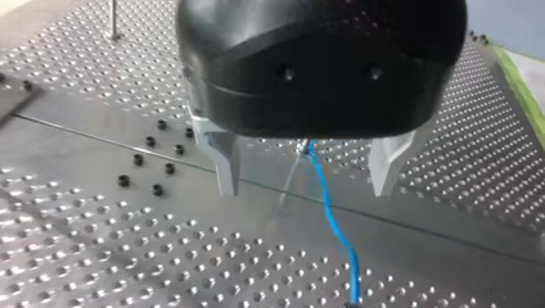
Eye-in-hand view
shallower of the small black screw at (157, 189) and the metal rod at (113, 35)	The small black screw
